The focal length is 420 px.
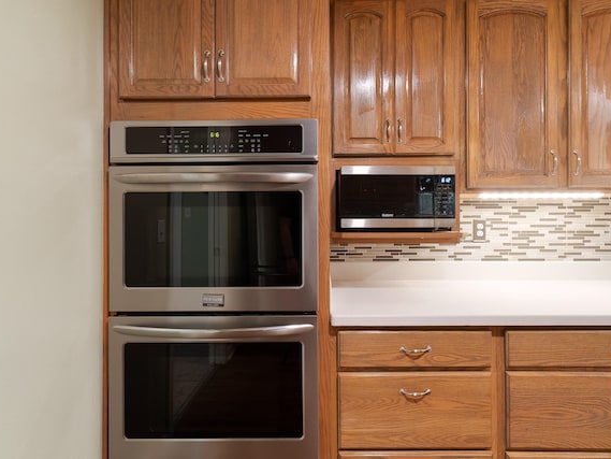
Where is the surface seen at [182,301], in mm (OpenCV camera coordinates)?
(-425, 248, 1458)

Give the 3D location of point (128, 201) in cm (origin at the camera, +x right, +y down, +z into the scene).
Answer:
(-61, -10, 147)

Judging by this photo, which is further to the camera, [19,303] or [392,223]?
[392,223]

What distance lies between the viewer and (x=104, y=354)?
1.48 meters

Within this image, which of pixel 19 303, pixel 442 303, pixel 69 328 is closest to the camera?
pixel 19 303

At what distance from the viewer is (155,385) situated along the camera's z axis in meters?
1.46

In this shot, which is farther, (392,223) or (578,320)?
(392,223)

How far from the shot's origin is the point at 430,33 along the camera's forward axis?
5.88 ft

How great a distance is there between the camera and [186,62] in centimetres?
150

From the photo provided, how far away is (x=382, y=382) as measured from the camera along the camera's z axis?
1448 mm

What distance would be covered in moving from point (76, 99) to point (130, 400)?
1009mm

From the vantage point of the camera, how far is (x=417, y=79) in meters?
1.79

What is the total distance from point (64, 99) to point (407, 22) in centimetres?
136

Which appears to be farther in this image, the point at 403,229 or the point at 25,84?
the point at 403,229

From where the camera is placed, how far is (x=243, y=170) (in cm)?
146

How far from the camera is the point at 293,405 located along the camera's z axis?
4.79ft

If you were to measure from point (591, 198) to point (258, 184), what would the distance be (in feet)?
5.52

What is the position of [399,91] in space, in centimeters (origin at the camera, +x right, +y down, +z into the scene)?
(40, -59, 179)

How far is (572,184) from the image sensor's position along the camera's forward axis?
180 centimetres

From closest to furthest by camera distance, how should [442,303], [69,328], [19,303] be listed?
[19,303] → [69,328] → [442,303]

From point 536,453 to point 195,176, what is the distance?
1505 millimetres

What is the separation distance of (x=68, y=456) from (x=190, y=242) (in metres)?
0.73

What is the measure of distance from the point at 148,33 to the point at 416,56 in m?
1.07
